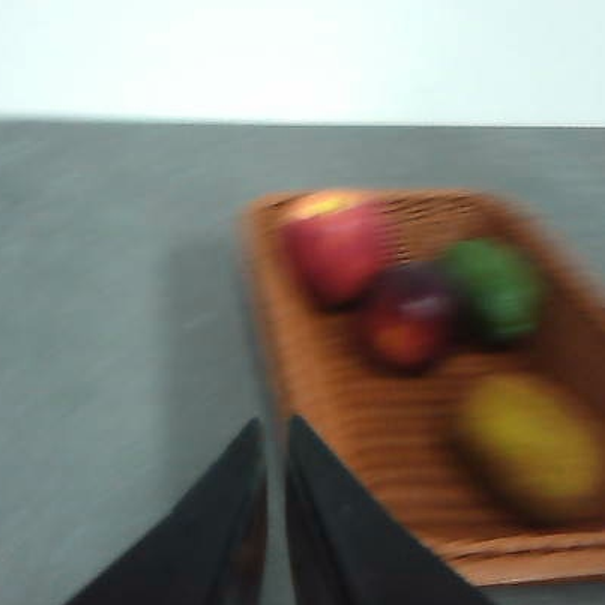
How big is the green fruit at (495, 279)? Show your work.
Actual size ≈ 6.7 cm
Opposite edges: (473, 239), (525, 333)
Size in pixels = √((525 - 473)² + (333 - 239)²) = 107 px
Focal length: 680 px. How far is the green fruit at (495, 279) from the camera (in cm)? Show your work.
Depth = focal length × actual size / size in pixels = 680 × 6.7 / 107 = 42.6 cm
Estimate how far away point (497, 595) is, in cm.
29.5
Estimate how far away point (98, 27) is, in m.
0.666
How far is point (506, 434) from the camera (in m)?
0.303
